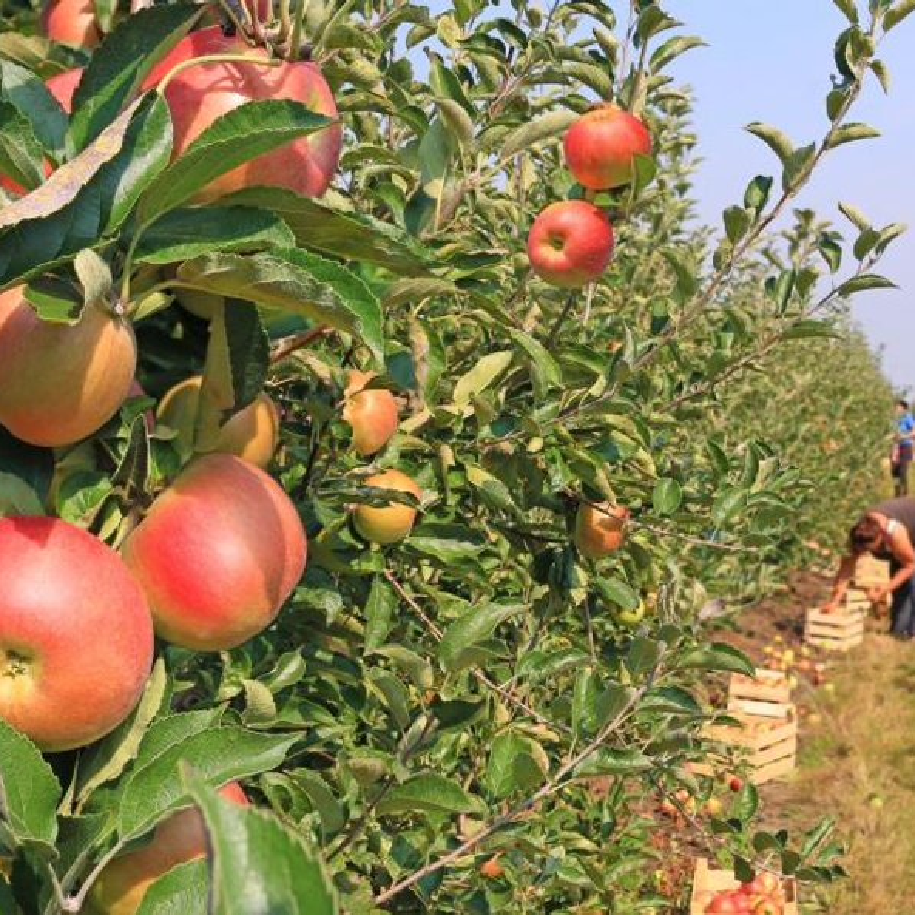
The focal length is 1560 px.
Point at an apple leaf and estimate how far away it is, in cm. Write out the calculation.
Pixel: (229, 150)
Edges: (138, 204), (303, 105)
Size in pixels = sqrt((303 - 138)**2 + (204 - 105)**2) = 192 px
True size ~ 7.1 cm
Depth = focal length * true size / size in pixels = 1560 * 7.1 / 192 = 57.7 cm
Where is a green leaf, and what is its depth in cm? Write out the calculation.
Pixel: (293, 289)
Edges: (185, 261), (380, 314)
Size in pixels = sqrt((380 - 185)**2 + (314 - 261)**2) = 202 px
True size ~ 7.6 cm
Depth = focal length * true size / size in pixels = 1560 * 7.6 / 202 = 58.7 cm
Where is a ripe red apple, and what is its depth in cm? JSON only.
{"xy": [39, 630], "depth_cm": 56.2}
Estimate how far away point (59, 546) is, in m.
0.57
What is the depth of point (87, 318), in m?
0.57
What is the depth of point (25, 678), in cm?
57.2
